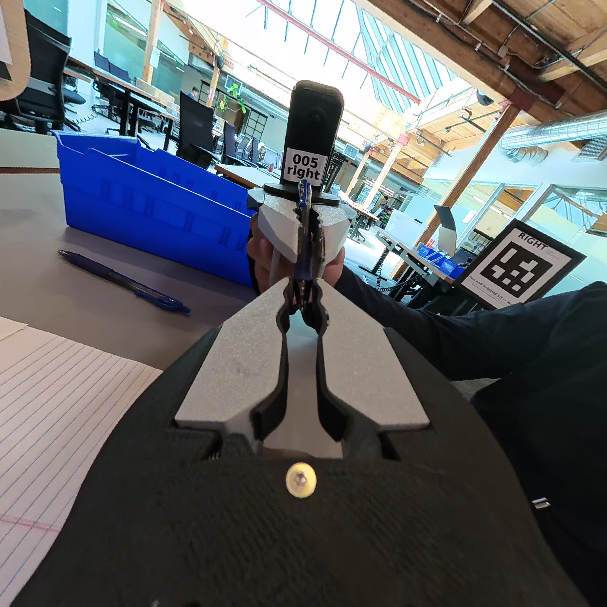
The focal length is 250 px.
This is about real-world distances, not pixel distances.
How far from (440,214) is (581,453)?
254.6cm

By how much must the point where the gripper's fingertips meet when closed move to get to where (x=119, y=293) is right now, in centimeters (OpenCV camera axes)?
(-18.5, 0.5, 10.4)

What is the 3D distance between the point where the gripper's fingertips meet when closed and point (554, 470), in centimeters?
38.9

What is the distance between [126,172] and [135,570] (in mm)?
353

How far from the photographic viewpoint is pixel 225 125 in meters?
2.852

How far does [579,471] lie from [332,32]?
6.604 m

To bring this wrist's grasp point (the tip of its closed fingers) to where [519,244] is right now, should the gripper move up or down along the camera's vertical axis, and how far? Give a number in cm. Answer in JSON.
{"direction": "up", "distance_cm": 19.9}

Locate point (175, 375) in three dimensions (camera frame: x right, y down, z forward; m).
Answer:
(-0.038, 0.022, 0.076)

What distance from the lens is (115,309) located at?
238mm

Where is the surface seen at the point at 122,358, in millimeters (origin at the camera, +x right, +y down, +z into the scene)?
(-142, 43, 200)

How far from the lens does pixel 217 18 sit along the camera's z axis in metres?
4.720

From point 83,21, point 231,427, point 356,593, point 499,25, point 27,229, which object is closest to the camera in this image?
point 356,593

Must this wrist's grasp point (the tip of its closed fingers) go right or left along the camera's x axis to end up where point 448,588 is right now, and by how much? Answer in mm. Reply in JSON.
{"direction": "right", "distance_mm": 22}

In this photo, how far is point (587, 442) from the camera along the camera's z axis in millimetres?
286

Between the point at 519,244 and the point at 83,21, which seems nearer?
the point at 519,244

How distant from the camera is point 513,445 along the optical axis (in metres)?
0.340

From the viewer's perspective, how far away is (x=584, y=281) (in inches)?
130.18

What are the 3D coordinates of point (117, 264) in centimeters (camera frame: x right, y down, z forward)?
(-21.5, -4.5, 29.4)

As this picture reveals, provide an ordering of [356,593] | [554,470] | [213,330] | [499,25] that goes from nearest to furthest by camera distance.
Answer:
[356,593] → [213,330] → [554,470] → [499,25]

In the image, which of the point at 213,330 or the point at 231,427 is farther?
the point at 213,330

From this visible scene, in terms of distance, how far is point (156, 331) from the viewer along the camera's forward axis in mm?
237

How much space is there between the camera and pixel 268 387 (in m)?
0.073

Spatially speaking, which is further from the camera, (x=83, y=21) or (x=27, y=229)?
(x=83, y=21)

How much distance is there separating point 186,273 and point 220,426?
0.320 meters

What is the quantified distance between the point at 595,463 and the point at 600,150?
494.1 cm

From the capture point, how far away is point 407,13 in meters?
3.116

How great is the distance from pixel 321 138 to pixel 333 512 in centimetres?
26.1
